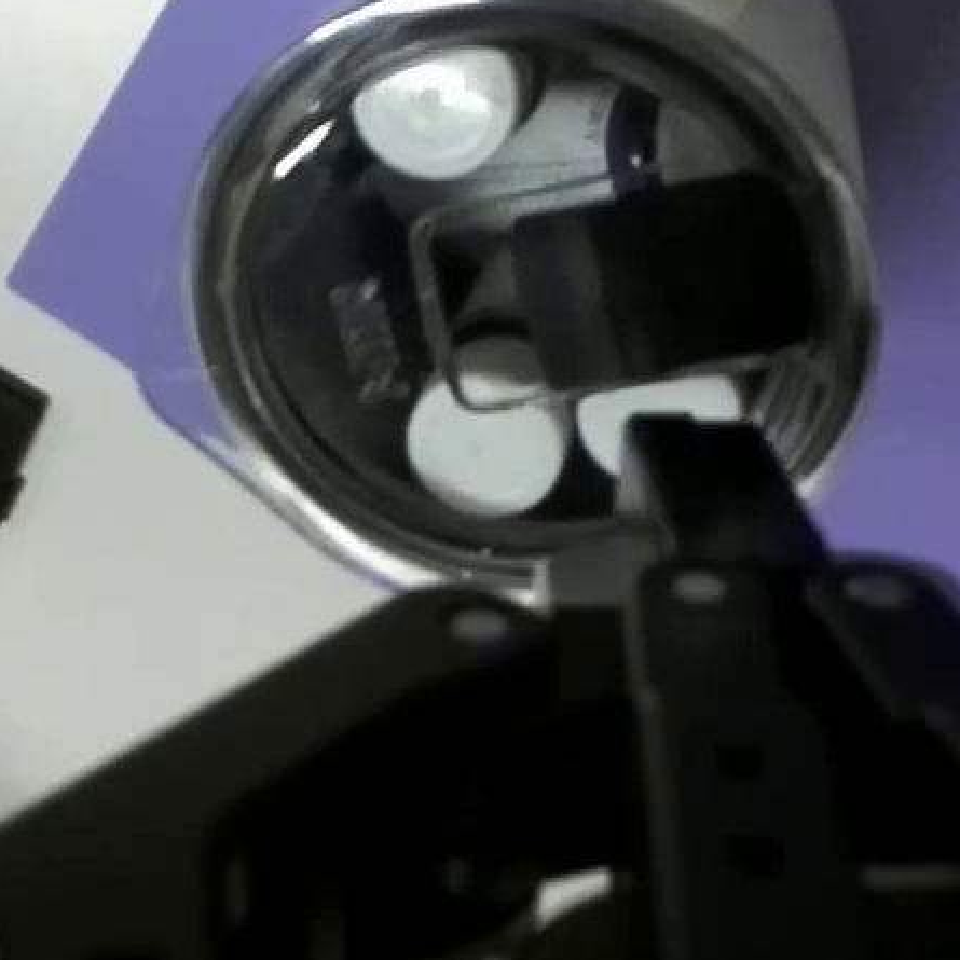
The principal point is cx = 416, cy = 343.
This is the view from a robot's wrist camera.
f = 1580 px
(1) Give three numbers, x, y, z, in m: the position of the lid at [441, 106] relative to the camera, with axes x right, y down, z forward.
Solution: [0.003, -0.030, 0.197]
